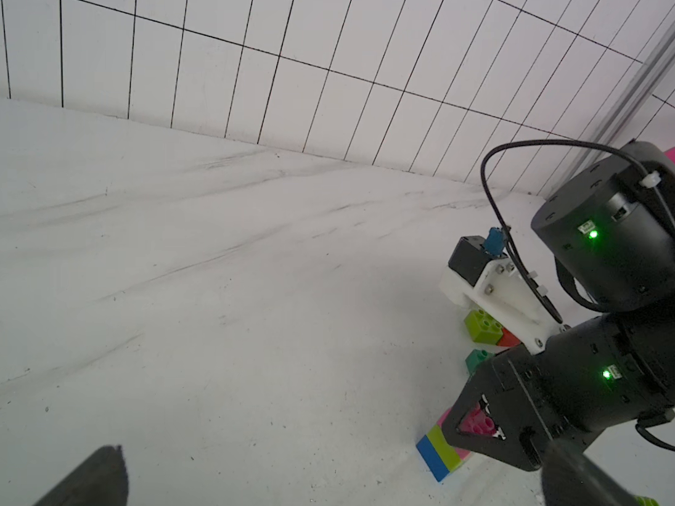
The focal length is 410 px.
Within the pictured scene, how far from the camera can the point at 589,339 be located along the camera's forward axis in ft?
0.848

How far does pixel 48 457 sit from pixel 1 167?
282 mm

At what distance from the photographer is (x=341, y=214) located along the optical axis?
55.6 centimetres

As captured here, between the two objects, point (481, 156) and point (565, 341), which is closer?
point (565, 341)

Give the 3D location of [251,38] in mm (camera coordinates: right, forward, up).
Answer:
(-117, 543, 274)

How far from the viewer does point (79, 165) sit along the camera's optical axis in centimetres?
43.5

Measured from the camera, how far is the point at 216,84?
22.44 inches

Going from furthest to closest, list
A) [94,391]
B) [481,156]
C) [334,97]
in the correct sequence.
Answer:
[481,156] > [334,97] > [94,391]

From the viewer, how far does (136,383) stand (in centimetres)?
30.8

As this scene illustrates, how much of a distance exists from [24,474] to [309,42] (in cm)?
53.4

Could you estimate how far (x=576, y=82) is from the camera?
2.458 feet

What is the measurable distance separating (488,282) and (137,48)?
0.499 m

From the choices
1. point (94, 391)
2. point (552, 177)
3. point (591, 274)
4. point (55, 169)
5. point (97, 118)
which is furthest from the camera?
point (552, 177)

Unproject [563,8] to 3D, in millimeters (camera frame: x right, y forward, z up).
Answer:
(353, 641, 361)

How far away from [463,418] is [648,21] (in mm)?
757

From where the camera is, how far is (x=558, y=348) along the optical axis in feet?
0.890

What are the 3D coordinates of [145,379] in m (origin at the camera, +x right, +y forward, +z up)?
(-0.144, 0.312, -0.088)

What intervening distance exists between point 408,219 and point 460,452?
334 mm

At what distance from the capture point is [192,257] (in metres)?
0.409

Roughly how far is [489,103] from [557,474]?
73.4 cm

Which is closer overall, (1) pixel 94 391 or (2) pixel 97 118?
(1) pixel 94 391

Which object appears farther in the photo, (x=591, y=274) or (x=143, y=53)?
(x=143, y=53)

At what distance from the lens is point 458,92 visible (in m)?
0.694
